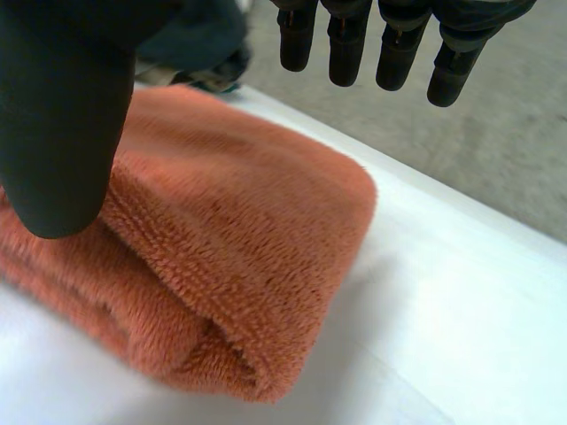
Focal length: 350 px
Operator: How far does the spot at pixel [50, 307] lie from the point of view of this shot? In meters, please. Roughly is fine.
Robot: 0.13 m
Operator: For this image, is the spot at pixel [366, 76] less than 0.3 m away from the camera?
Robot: no
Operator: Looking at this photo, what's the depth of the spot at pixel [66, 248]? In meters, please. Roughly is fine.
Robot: 0.12 m
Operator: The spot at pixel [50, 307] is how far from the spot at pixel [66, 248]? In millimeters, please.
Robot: 26 mm
